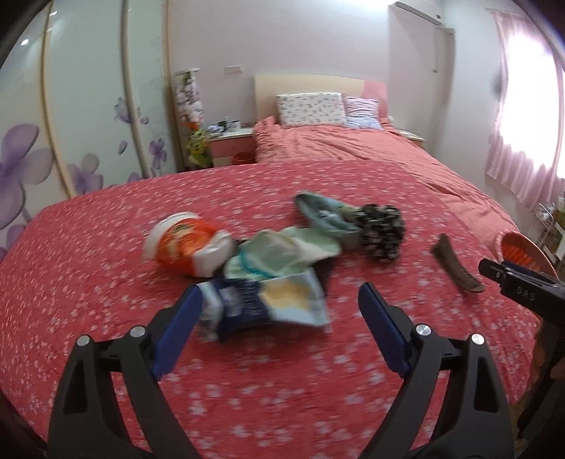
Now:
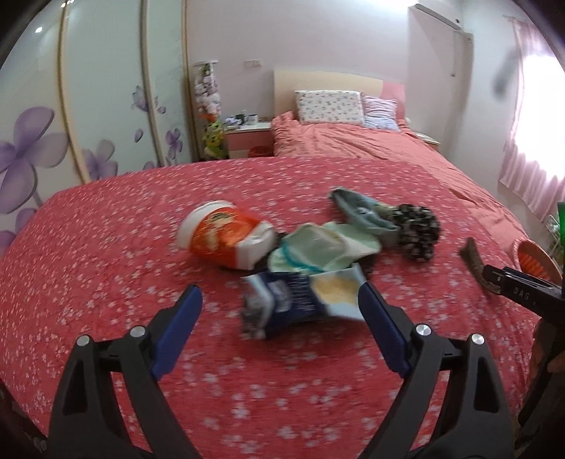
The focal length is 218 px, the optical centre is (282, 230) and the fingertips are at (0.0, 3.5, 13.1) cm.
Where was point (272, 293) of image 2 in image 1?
[221, 299]
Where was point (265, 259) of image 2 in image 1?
[222, 267]
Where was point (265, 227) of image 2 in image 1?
[222, 236]
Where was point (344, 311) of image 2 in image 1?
[293, 316]
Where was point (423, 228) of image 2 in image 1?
[384, 228]
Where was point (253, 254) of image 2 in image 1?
[209, 262]
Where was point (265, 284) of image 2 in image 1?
[216, 291]
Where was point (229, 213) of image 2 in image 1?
[190, 223]
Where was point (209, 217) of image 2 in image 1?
[171, 229]
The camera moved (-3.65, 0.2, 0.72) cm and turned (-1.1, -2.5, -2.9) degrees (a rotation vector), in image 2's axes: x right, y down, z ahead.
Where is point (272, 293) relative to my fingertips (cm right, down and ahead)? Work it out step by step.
In image 1: (221, 299)
Lens distortion: small
Corrected for the turn = (221, 299) rotated by (1.1, 2.5, 2.9) degrees = (228, 291)
Parallax in x = 228 − 272 = -44 px
Pixels from centre = 228 − 282 = -54 px
Depth = (focal length × move right − pixels from centre × move ahead) / parallax = (218 × (-3.65) − (-54) × 0.72) / (-44) = (-795.7 − (-38.88)) / (-44) = -756.82 / (-44) = 17.2 cm
Right of the camera = (x − centre x) × depth / focal length = (272 − 282) × 17.2 / 218 = -0.8 cm
Down from the camera = (y − centre y) × depth / focal length = (293 − 230) × 17.2 / 218 = 5.0 cm
Offset = (right, down, depth) − fingertips = (-0.8, 5.0, 17.2) − (0.0, 3.5, 13.1) = (-0.8, 1.5, 4.1) cm
Would the fingertips close on that exact spot? no
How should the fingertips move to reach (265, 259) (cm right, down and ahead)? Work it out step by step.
In image 1: (222, 267)
Lens distortion: small
Corrected for the turn = (222, 267) rotated by (1.1, 2.5, 2.9) degrees = (231, 260)
Parallax in x = 231 − 265 = -34 px
Pixels from centre = 231 − 282 = -51 px
Depth = (focal length × move right − pixels from centre × move ahead) / parallax = (218 × (-3.65) − (-51) × 0.72) / (-34) = (-795.7 − (-36.72)) / (-34) = -758.98 / (-34) = 22.3 cm
Right of the camera = (x − centre x) × depth / focal length = (265 − 282) × 22.3 / 218 = -1.7 cm
Down from the camera = (y − centre y) × depth / focal length = (259 − 230) × 22.3 / 218 = 3.0 cm
Offset = (right, down, depth) − fingertips = (-1.7, 3.0, 22.3) − (0.0, 3.5, 13.1) = (-1.7, -0.5, 9.2) cm
Would the fingertips close on that exact spot? no
